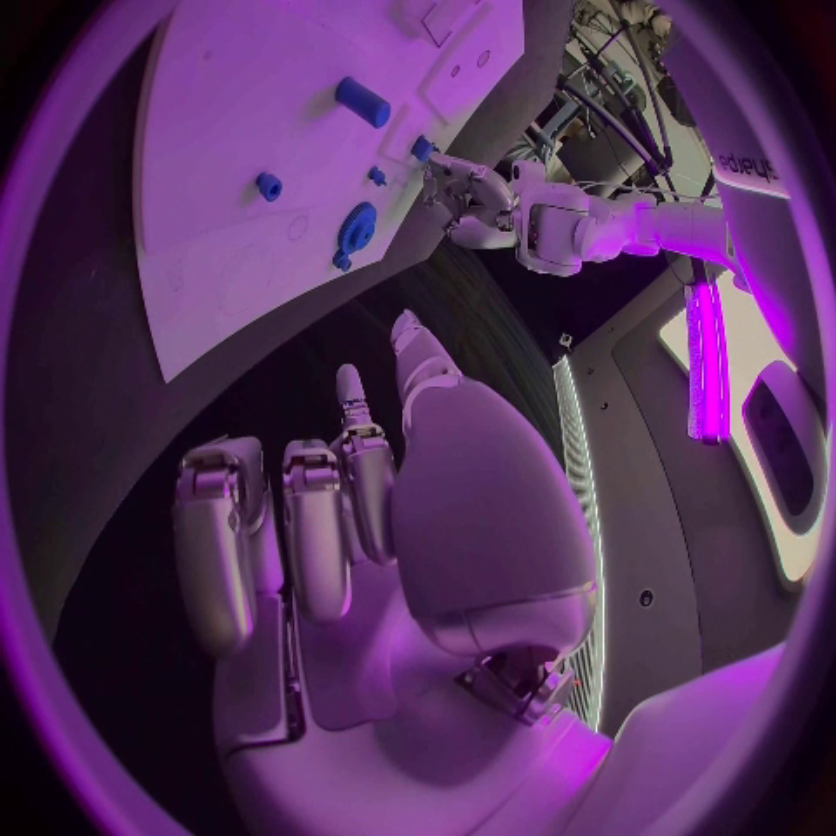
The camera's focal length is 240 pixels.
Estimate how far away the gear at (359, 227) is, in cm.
26.9
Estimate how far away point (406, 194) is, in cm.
30.8
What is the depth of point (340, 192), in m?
0.194
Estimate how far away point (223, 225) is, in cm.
11.1
